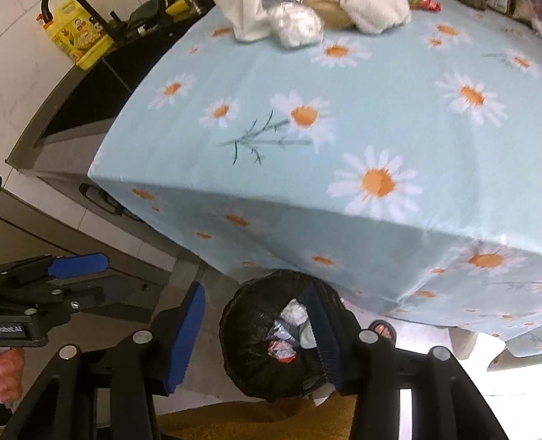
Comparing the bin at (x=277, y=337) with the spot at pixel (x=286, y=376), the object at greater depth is the bin at (x=277, y=337).
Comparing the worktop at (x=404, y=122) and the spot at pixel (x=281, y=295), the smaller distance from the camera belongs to the worktop at (x=404, y=122).
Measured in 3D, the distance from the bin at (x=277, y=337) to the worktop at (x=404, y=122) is 49 centimeters.
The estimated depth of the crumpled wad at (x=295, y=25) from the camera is 19 centimeters.
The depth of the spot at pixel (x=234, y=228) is 26 centimeters.
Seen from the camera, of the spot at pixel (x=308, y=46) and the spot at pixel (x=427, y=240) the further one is the spot at pixel (x=308, y=46).
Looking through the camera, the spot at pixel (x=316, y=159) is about 16 centimeters away.
